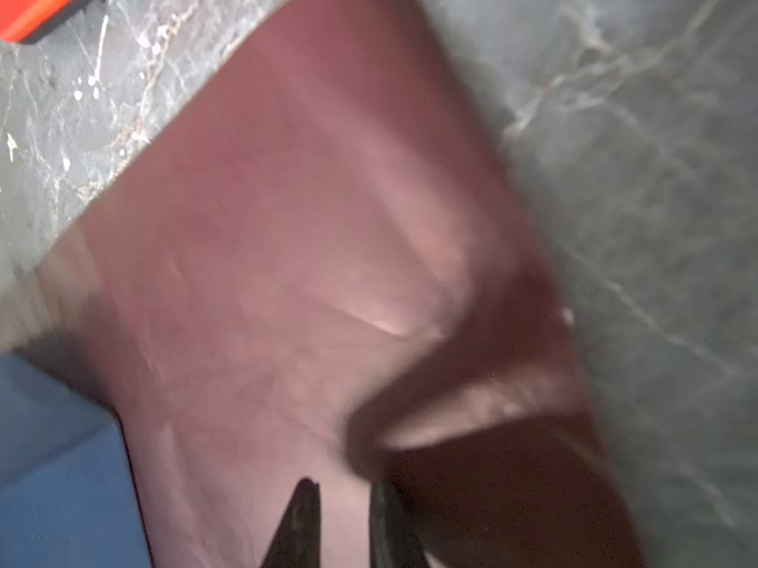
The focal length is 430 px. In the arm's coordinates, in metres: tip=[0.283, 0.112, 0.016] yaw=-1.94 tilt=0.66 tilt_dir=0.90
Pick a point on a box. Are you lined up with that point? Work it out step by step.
Box: pixel (27, 501)
Going straight down, the gripper lands at: (358, 481)
Offset right in the picture ≈ -0.113 m
Offset up in the picture ≈ -0.043 m
Picture right, in the arm's axes = (cos(yaw), sin(yaw)) = (cos(-1.94), sin(-1.94)) = (-0.361, -0.933)
Picture up, in the arm's axes = (-sin(yaw), cos(yaw)) = (0.933, -0.361)
Move = offset right × picture right + offset up × picture up = -0.113 × (-0.361, -0.933) + (-0.043) × (0.933, -0.361) = (0.001, 0.121) m
Goal = tip + move = (0.283, 0.112) + (0.001, 0.121) = (0.284, 0.233) m
Length of the move = √(0.001² + 0.121²) = 0.121 m
Lined up (within 0.02 m)? 0.121 ≥ 0.02, so no
